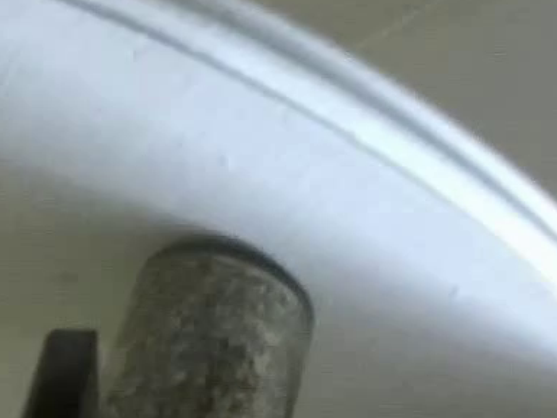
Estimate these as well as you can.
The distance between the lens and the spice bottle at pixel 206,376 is 8.5 in.
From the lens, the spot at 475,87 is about 16.5 in away.
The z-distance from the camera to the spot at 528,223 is 9.1 in.
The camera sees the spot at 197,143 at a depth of 8.9 in.
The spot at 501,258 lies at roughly 9.1 in from the camera.
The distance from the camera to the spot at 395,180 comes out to 8.7 in.
